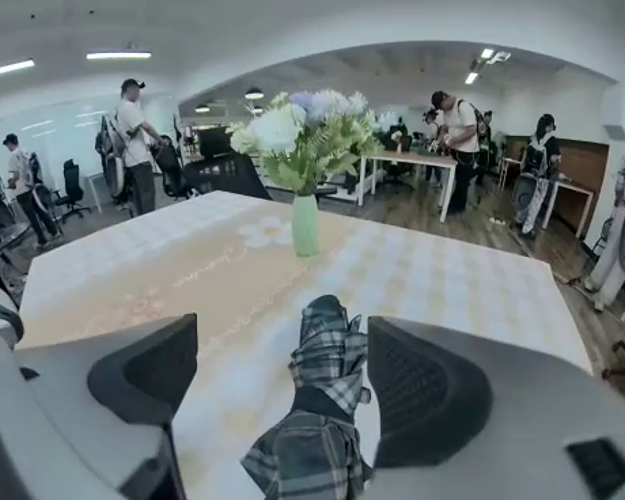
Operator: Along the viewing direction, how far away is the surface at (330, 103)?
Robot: about 0.258 meters
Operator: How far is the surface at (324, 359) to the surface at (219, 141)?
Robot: about 1.077 meters
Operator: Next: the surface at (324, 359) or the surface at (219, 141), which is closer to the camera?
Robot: the surface at (324, 359)
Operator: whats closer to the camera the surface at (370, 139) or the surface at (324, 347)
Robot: the surface at (324, 347)
